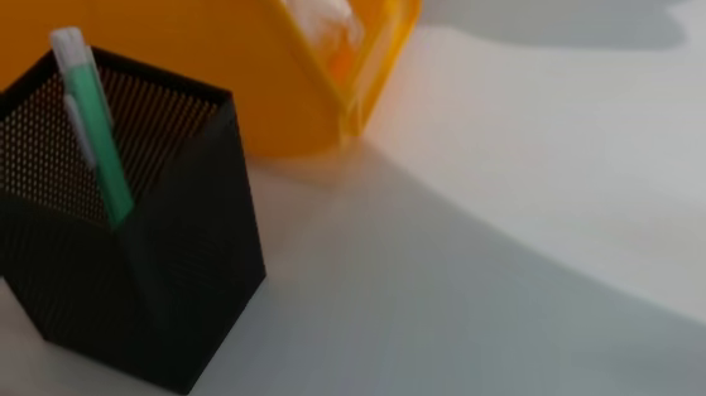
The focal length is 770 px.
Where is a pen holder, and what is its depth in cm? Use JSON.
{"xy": [144, 297], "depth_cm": 26.3}
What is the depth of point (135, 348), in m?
0.30
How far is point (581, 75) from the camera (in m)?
0.46
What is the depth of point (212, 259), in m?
0.30
